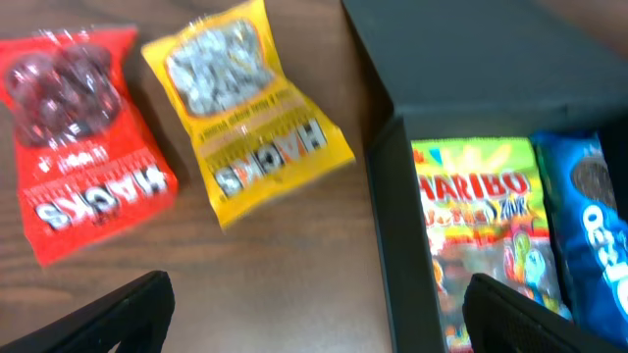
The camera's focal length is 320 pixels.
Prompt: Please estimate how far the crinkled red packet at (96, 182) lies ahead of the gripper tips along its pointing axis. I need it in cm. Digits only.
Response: 12.2

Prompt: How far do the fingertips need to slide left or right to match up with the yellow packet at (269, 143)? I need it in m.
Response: 0.035 to the left

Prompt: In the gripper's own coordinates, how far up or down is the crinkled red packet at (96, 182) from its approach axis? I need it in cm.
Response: 2.7 down

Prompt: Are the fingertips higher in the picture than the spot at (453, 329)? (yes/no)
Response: Yes.

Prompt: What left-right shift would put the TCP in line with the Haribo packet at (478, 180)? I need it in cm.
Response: 12.9 to the right

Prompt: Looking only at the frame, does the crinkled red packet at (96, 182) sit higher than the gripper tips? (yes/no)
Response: Yes.

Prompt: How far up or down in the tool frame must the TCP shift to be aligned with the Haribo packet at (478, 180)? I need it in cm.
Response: 4.1 down

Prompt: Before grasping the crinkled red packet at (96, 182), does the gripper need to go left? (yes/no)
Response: Yes.

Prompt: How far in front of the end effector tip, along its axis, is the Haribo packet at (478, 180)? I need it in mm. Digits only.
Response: 154

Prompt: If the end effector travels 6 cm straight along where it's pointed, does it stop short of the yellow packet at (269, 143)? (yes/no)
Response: Yes.

